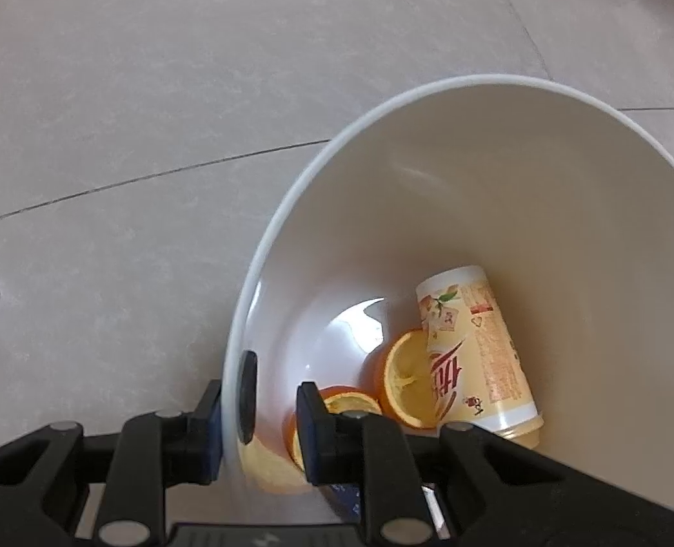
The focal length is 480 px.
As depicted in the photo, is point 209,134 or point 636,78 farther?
point 636,78

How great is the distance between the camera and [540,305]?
0.267m

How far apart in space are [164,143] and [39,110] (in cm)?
15.2

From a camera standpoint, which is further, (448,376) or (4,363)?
(4,363)

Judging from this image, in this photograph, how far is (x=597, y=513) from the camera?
0.193 ft

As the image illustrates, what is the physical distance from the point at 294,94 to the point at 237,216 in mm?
132

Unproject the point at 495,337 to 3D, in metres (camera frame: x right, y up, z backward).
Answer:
(0.102, -0.040, -0.294)

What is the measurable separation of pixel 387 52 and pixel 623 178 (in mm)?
333

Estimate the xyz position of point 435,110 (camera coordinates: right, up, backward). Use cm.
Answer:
(3.8, 6.0, -17.0)

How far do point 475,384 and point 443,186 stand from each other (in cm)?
12.9

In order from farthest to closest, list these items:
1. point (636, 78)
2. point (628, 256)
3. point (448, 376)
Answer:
point (636, 78) > point (448, 376) > point (628, 256)

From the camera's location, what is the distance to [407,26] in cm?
46.2

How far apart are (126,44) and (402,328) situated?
0.391 m

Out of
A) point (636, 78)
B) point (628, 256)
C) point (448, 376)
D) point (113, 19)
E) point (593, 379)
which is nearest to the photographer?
point (628, 256)

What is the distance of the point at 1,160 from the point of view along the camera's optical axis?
15.24 inches

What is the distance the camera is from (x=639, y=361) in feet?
0.691

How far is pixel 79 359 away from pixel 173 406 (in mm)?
92

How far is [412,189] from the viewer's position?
22.6cm

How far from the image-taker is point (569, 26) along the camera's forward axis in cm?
50.0

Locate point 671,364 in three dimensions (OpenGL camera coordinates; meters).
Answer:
(0.167, -0.043, -0.192)

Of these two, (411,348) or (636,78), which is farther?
(636,78)

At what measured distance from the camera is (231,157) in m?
0.410

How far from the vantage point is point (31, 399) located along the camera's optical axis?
348mm
